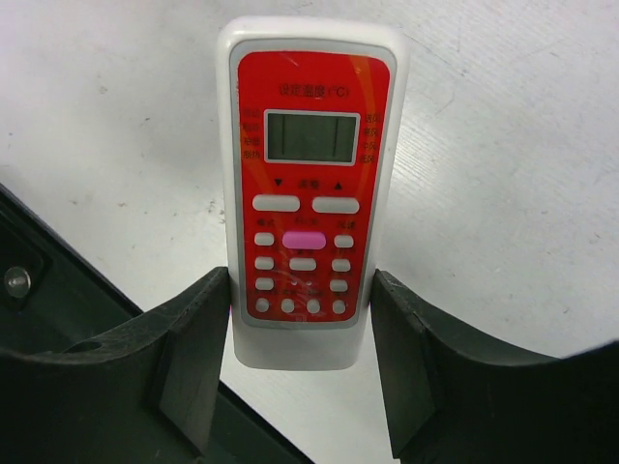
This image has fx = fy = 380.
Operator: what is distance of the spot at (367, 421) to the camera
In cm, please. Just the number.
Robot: 30.4
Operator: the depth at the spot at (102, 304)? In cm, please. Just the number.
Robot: 35.3
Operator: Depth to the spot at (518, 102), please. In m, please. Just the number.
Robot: 0.266
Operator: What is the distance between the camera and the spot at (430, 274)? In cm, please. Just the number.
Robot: 28.6
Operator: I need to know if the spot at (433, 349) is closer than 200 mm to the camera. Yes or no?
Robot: Yes
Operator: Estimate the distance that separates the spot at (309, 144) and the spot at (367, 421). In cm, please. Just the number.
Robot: 26.7
